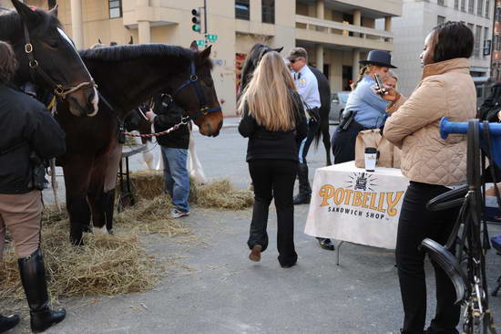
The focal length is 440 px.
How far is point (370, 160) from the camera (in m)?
3.966
